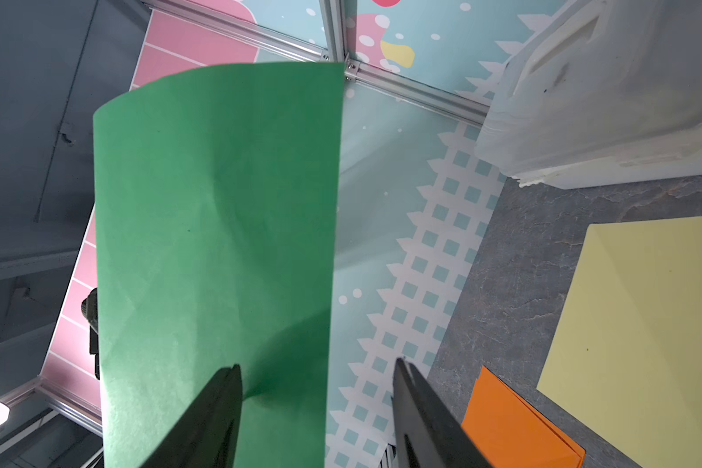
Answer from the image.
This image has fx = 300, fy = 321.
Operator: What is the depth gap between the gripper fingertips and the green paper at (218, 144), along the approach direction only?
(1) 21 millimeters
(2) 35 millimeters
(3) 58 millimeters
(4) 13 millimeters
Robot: (2) 35 millimeters
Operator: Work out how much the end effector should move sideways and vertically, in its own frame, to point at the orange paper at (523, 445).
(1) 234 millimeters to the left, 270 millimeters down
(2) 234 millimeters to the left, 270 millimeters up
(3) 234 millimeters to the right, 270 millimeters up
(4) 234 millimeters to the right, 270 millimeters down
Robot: (4) 234 millimeters to the right, 270 millimeters down
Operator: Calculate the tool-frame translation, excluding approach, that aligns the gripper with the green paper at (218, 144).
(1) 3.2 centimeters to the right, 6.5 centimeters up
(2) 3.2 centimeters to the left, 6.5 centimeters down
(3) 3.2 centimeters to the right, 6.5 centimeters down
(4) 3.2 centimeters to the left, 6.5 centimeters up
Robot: (4) 3.2 centimeters to the left, 6.5 centimeters up
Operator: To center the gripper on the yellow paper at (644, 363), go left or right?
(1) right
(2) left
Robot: (1) right
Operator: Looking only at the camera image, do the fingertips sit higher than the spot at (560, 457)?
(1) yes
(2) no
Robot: (1) yes
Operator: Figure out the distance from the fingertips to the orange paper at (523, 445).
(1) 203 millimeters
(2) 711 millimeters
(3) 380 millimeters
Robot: (3) 380 millimeters
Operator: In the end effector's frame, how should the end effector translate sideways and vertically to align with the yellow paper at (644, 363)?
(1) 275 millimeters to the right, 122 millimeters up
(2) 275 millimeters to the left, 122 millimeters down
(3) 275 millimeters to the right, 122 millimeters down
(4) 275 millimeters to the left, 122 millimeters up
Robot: (3) 275 millimeters to the right, 122 millimeters down
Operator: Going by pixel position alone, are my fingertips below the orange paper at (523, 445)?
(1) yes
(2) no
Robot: (2) no
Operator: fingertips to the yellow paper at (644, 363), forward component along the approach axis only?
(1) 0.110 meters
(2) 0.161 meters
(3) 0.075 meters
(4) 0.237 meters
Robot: (1) 0.110 meters
